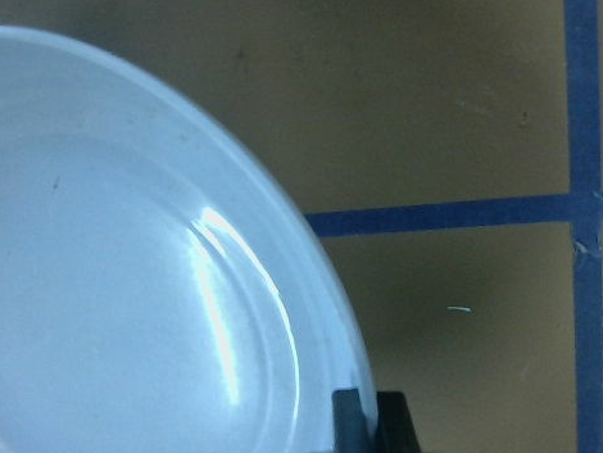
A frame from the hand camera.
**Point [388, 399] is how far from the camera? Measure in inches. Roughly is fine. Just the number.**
6

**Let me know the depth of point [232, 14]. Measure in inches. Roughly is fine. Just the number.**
8

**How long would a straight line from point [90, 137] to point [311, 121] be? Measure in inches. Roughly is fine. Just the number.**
3

